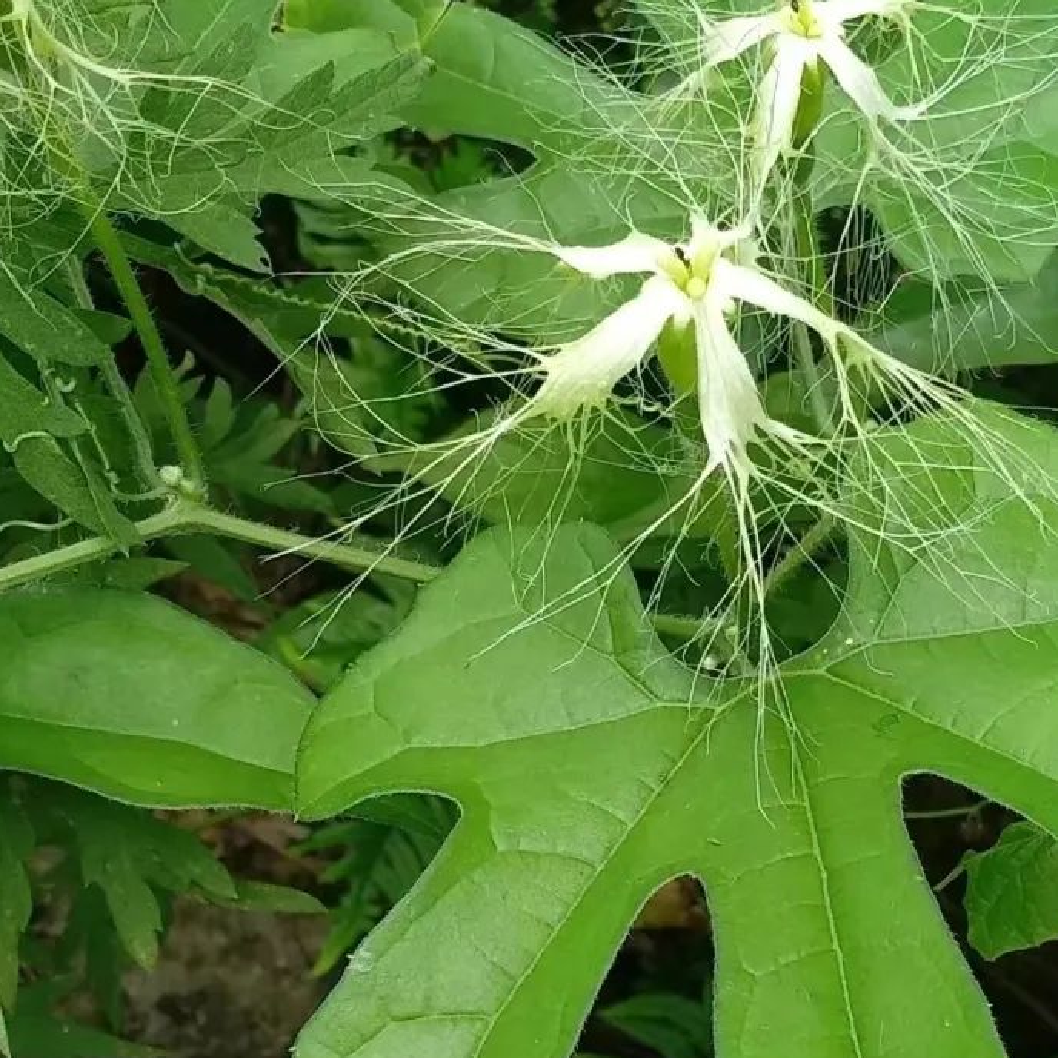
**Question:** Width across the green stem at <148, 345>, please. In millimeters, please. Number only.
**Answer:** 3

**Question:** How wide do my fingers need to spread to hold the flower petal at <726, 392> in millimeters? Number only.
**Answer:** 7

